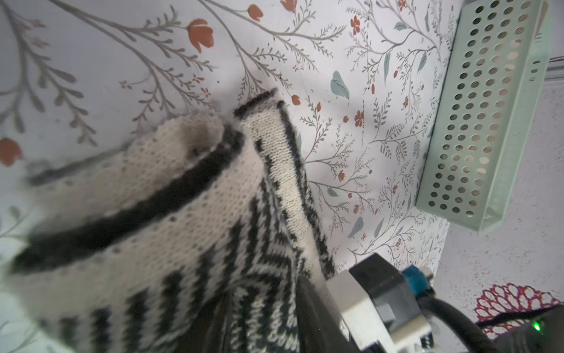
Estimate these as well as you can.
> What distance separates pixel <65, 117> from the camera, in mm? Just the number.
89
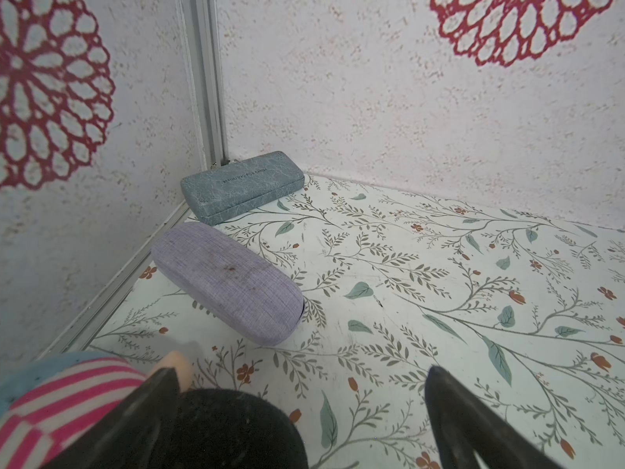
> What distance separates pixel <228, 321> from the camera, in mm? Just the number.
218
